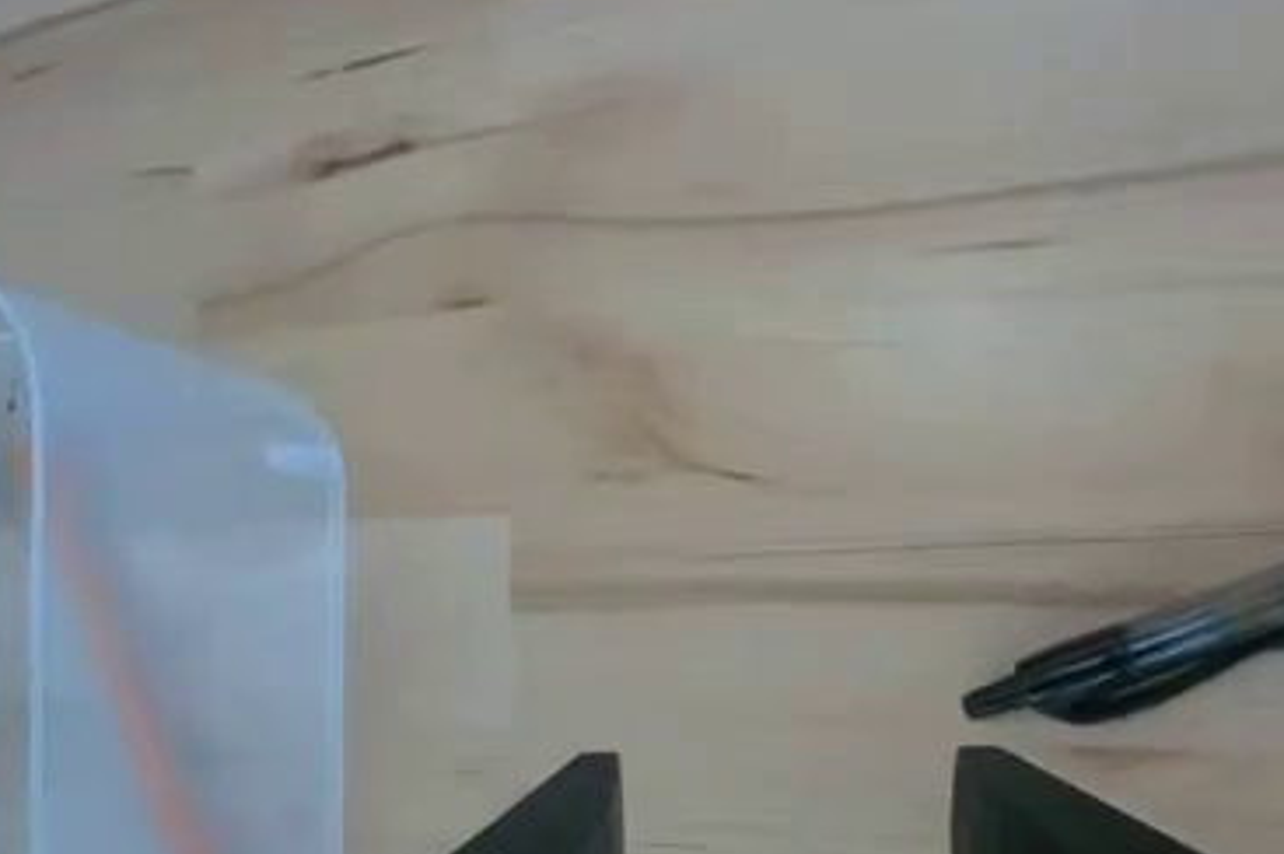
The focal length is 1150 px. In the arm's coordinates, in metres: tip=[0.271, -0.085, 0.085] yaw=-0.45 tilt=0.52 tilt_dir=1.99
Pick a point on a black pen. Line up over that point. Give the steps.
Black pen: pixel (1110, 673)
Where the gripper would land: (974, 681)
Offset right in the image: about 0.022 m
Offset up in the image: about 0.002 m
Image right, in the arm's axes = (cos(yaw), sin(yaw)) = (cos(-0.45), sin(-0.45)) = (0.900, -0.435)
Image up, in the arm's axes = (-sin(yaw), cos(yaw)) = (0.435, 0.900)
Move = offset right * image right + offset up * image up = 0.022 * (0.900, -0.435) + 0.002 * (0.435, 0.900) = (0.021, -0.008) m
Target = tip + move = (0.271, -0.085) + (0.021, -0.008) = (0.292, -0.093) m
Distance to move = sqrt(0.021^2 + (-0.008)^2) = 0.022 m
Lined up already (within 0.02 m)? 0.022 >= 0.02, so no
